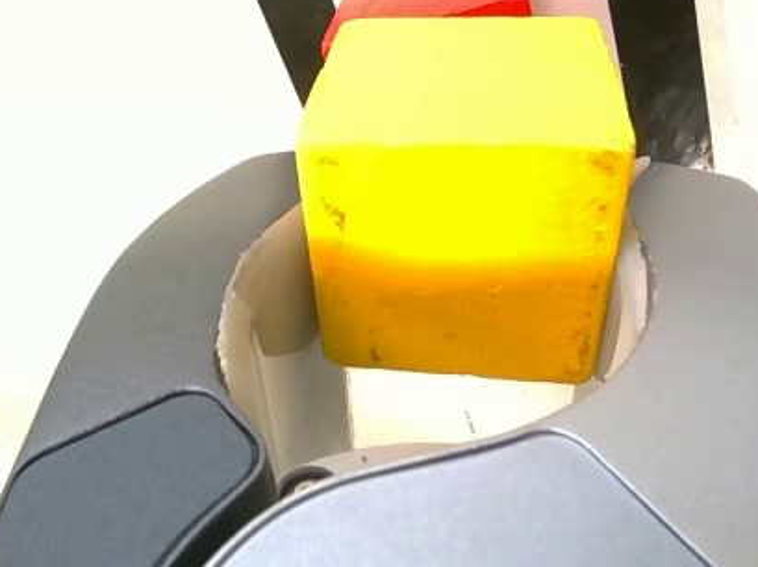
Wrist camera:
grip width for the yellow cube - 4.0 centimetres
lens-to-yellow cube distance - 8.6 centimetres
